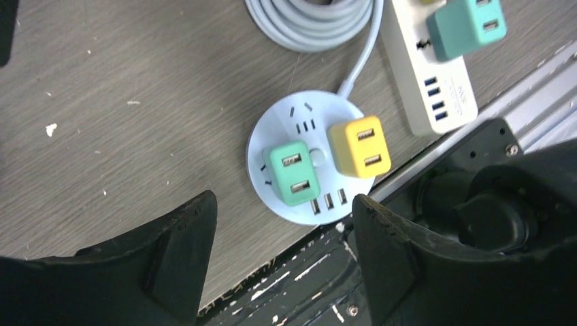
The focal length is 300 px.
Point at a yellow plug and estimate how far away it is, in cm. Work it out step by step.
Position in the image: (357, 142)
Edge pixels: (352, 121), (367, 178)
Size in the image = √((367 - 352)² + (178 - 121)²) = 59 px
Real size ≈ 3.9 cm
Distance from the camera = focal length · real size / size in the image = 300 · 3.9 / 59 = 19.8 cm
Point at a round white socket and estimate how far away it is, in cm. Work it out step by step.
Position in the image: (299, 118)
Edge pixels: (297, 92), (318, 224)
Size in the image = √((318 - 297)² + (224 - 92)²) = 134 px
Real size ≈ 10.6 cm
Distance from the camera = focal length · real size / size in the image = 300 · 10.6 / 134 = 23.7 cm
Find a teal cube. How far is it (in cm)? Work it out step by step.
Position in the image: (295, 185)
Edge pixels: (283, 144), (301, 203)
Size in the image = √((301 - 283)² + (203 - 144)²) = 62 px
Real size ≈ 3.9 cm
Distance from the camera = focal length · real size / size in the image = 300 · 3.9 / 62 = 18.9 cm
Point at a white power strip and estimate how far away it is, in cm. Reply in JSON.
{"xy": [435, 89], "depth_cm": 25.3}
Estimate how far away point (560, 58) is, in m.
0.307
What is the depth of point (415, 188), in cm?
27.5
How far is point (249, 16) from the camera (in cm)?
25.0
